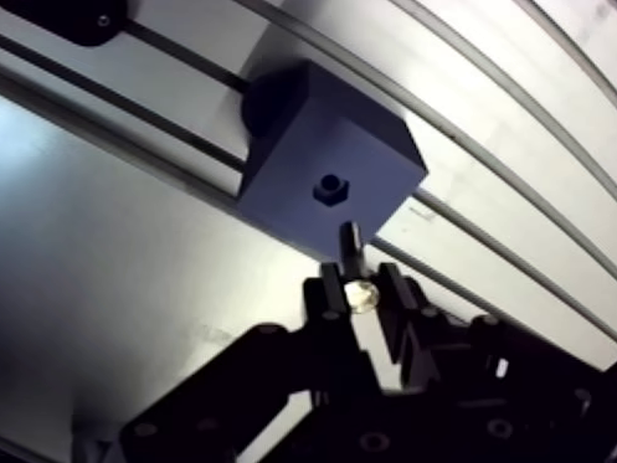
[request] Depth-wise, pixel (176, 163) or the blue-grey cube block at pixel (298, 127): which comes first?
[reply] the blue-grey cube block at pixel (298, 127)
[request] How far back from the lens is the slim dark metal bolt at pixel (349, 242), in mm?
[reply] approximately 193 mm
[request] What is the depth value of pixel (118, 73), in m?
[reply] approximately 0.277 m
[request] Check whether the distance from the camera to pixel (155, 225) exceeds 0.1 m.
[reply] yep
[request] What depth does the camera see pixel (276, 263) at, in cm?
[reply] approximately 35.2 cm
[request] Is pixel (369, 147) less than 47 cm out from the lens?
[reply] yep
